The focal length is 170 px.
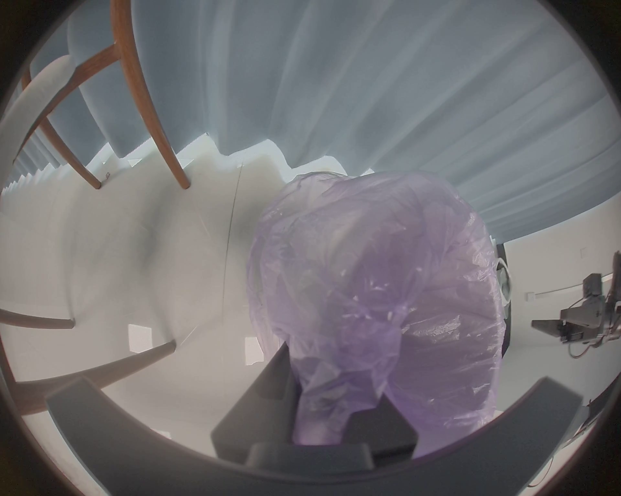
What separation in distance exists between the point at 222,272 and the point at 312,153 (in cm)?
43.2

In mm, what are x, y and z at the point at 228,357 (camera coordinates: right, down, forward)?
(-199, 263, 334)

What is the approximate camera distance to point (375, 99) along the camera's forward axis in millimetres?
308

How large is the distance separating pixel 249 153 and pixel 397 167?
1.660 feet

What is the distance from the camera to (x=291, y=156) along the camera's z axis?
433mm

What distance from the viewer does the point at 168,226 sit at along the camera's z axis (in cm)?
35.5

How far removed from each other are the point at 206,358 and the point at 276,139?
0.588m

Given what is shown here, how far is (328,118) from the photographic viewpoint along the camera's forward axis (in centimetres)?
35.0

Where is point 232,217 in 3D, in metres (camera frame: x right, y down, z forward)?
(-0.214, -0.084, 0.430)

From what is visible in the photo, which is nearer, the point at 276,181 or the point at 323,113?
the point at 323,113

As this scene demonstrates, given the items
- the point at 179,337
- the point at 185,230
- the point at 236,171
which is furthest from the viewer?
the point at 236,171

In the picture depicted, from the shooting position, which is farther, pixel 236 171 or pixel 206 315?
pixel 236 171

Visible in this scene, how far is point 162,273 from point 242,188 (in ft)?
1.048

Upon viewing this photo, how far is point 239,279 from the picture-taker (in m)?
0.397

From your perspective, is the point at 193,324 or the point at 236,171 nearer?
the point at 193,324

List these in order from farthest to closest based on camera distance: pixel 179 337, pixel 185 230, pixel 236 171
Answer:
pixel 236 171, pixel 185 230, pixel 179 337

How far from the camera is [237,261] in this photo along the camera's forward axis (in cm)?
40.8

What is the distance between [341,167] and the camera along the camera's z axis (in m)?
0.527

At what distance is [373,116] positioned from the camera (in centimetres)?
34.3

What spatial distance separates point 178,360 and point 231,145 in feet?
1.892

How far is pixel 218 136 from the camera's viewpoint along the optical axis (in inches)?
13.43

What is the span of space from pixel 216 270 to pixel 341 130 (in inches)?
20.17

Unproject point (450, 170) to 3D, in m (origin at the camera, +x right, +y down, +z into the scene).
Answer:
(0.463, -0.259, 0.424)
